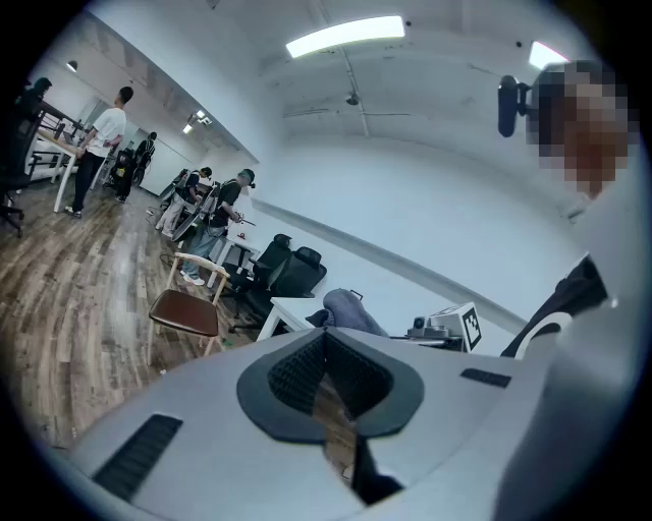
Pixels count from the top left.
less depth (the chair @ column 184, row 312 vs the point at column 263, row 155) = chair @ column 184, row 312
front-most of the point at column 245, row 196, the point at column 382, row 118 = point at column 382, row 118
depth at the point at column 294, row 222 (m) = 2.17
